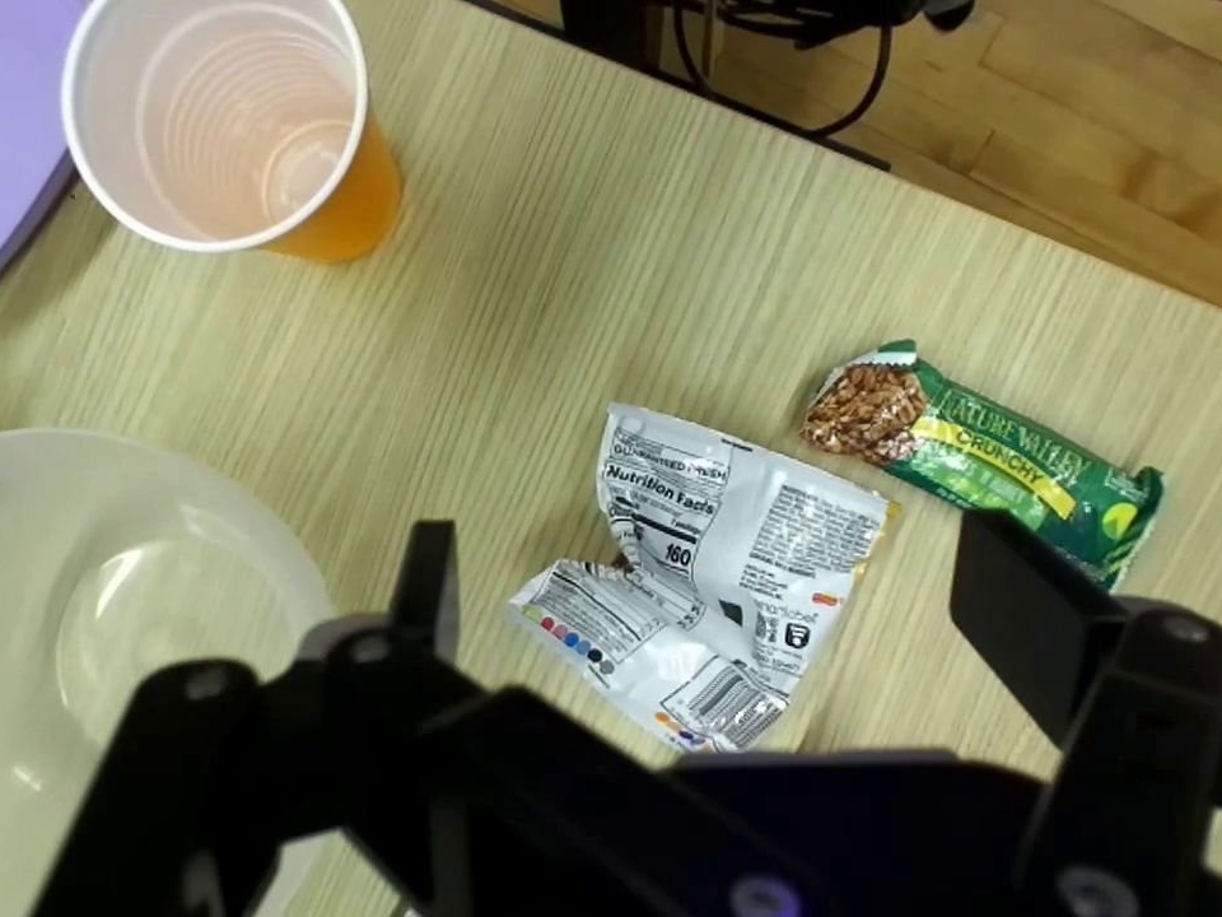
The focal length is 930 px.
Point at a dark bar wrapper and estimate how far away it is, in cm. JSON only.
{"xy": [900, 418], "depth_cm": 34.8}
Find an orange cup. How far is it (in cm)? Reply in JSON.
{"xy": [227, 144], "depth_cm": 34.9}
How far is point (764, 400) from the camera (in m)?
0.375
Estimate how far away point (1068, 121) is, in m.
1.035
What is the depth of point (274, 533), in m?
0.335
